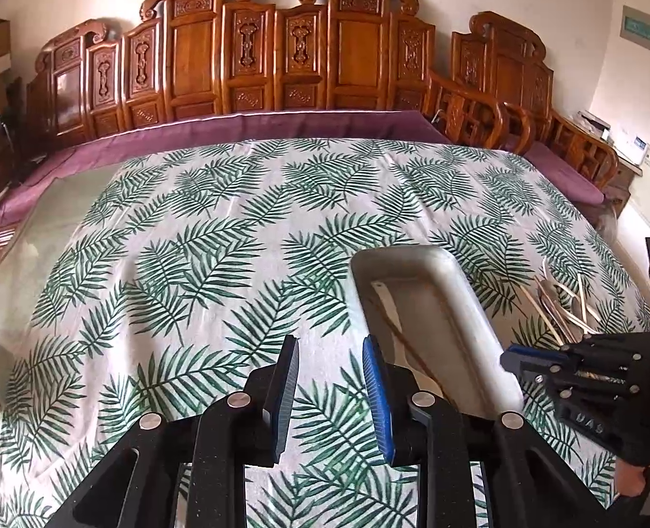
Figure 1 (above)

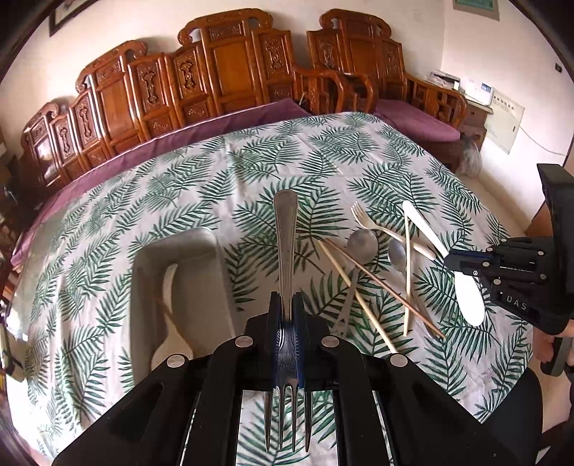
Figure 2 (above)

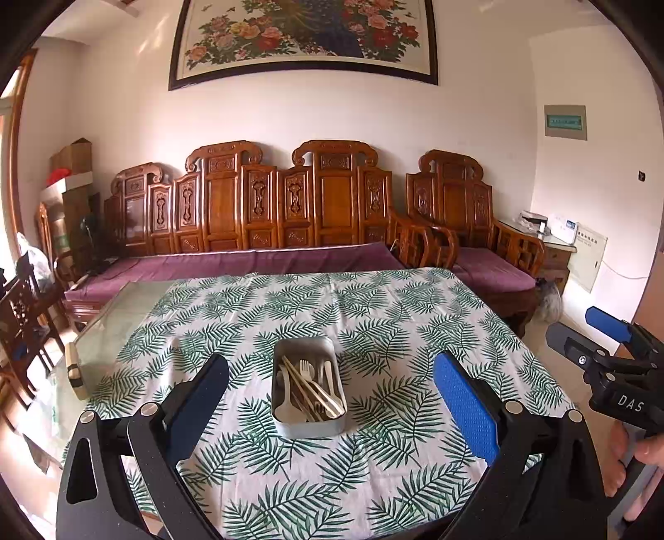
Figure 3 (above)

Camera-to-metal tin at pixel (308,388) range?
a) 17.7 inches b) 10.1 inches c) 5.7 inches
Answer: a
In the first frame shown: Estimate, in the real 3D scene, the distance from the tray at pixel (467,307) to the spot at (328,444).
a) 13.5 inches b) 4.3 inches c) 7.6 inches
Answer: c
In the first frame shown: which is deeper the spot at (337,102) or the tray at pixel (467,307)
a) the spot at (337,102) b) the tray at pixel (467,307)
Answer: a
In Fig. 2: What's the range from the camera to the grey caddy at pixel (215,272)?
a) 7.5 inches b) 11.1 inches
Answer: b
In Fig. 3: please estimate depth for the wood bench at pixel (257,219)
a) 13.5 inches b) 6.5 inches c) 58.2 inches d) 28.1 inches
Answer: c
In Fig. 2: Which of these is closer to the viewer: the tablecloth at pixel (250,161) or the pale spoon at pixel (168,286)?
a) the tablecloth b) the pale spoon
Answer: b
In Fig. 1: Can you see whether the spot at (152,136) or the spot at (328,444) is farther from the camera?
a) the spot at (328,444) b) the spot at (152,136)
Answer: b
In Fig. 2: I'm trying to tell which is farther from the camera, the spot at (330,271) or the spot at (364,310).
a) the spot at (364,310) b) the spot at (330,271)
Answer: b
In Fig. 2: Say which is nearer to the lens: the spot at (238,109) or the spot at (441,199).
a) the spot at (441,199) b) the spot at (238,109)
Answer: a
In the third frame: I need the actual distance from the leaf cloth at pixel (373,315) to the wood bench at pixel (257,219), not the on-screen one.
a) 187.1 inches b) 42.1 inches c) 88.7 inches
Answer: b
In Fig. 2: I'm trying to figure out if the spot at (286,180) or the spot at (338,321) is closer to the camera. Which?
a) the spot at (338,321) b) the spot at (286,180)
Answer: a
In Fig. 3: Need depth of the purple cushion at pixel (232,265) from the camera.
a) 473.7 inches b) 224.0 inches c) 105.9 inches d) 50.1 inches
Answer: d
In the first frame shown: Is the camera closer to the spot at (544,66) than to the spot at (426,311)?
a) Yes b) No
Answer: b
